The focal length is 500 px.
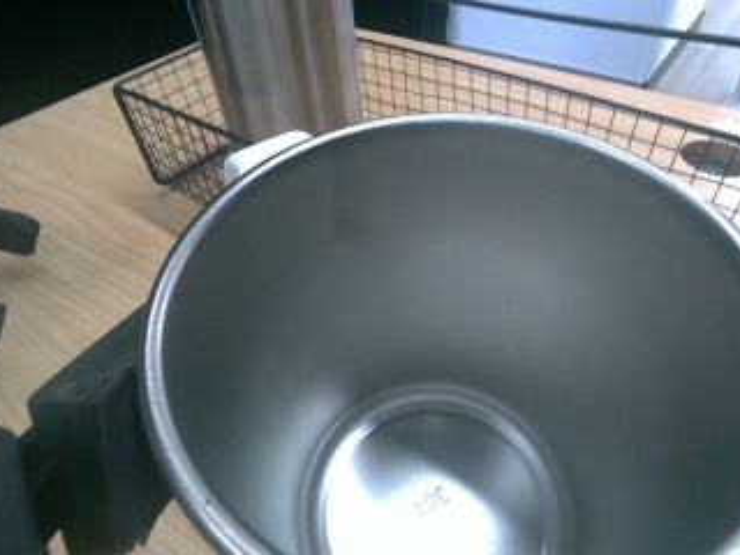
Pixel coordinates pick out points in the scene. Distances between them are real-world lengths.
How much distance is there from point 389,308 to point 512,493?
0.149 ft

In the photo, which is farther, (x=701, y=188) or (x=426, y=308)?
(x=701, y=188)

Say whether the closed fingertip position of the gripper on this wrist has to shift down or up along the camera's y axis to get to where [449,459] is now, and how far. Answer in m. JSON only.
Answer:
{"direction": "down", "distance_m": 0.033}

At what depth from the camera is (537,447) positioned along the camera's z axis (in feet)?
0.34

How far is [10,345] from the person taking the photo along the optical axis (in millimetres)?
288

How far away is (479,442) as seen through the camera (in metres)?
0.11

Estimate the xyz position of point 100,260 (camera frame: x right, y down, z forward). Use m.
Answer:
(-0.173, -0.011, 0.333)

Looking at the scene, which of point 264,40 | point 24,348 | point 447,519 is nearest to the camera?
point 447,519

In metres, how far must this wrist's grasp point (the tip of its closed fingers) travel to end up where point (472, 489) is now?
0.04

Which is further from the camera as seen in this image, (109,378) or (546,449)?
(546,449)

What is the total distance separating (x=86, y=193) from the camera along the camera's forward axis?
39.1cm

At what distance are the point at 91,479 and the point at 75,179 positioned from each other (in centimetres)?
40.9

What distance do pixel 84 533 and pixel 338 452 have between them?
0.05 m

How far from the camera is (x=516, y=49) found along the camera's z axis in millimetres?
1837

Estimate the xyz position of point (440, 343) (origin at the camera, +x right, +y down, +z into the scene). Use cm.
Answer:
(1.6, 1.5, 11.1)

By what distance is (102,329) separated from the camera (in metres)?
0.29

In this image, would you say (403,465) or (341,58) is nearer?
(403,465)

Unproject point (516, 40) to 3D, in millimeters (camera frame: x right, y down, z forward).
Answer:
(542, -874, 1816)

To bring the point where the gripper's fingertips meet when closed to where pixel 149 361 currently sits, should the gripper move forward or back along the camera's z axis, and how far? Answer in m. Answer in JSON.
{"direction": "back", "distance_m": 0.048}

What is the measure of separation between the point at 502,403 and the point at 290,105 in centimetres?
22.8

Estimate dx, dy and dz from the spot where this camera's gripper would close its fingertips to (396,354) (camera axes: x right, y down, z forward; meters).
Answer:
(-0.009, 0.011, 0.000)

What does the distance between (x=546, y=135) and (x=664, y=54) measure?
6.679 ft

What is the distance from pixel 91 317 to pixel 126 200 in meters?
0.12

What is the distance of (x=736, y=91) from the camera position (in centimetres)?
154.1

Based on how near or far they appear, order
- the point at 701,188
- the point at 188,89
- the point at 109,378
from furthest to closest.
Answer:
the point at 188,89 > the point at 701,188 > the point at 109,378

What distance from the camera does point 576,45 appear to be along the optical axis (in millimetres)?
1686

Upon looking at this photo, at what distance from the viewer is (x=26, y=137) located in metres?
0.47
